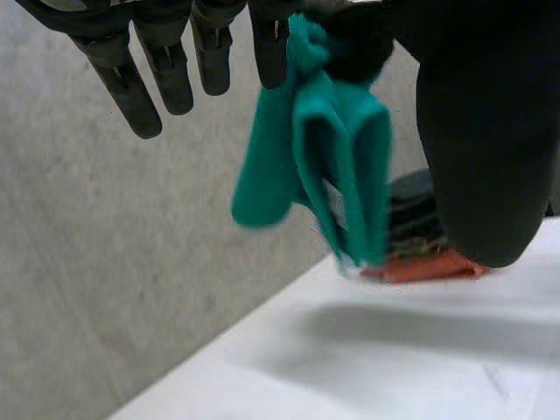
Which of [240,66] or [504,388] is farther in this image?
[240,66]

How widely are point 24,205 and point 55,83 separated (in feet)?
0.712

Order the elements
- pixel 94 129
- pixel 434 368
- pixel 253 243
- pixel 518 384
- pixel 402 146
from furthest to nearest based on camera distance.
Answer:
pixel 402 146 → pixel 253 243 → pixel 94 129 → pixel 434 368 → pixel 518 384

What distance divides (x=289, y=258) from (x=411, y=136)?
756mm

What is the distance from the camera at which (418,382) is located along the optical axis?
36.4 centimetres

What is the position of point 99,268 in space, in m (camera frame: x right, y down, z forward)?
(-0.314, 0.096, 0.590)

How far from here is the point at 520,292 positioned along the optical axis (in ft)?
1.446

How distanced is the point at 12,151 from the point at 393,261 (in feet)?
2.127

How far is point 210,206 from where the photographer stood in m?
0.736

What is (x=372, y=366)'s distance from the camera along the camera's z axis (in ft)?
1.374

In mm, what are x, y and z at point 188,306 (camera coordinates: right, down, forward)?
(-182, 185, 677)

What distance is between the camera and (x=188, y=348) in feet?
2.182

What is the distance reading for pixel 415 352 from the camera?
413mm

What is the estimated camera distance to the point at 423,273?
1.823 ft

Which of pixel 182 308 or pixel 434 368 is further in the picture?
pixel 182 308

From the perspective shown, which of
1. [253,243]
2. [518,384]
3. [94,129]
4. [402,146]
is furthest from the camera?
[402,146]

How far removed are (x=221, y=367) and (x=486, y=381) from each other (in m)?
0.393

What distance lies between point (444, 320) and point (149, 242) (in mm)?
511

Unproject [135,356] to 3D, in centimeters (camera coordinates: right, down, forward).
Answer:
(-25.8, 25.5, 60.5)

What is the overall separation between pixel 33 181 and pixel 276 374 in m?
0.486

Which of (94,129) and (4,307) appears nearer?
(4,307)

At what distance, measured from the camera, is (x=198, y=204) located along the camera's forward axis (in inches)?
28.35

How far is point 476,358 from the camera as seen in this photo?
0.364m
